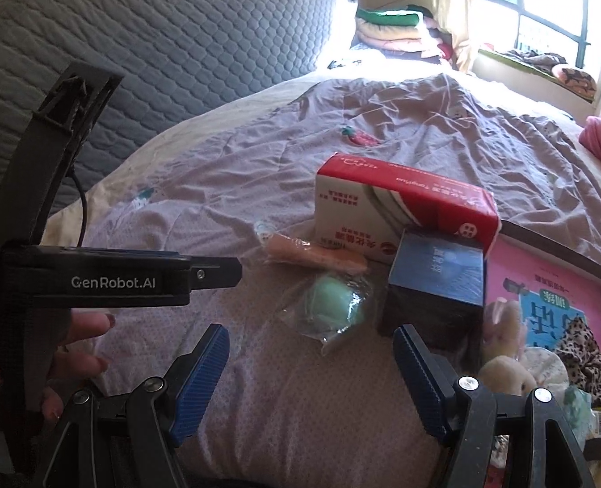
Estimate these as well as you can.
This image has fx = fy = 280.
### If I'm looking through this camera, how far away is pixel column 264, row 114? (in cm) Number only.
59.7

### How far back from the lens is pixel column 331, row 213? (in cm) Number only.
26.8

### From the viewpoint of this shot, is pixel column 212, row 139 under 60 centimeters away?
yes

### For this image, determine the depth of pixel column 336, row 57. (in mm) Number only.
1208

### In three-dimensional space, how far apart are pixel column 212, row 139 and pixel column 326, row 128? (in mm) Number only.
224

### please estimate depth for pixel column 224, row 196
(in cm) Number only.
36.1

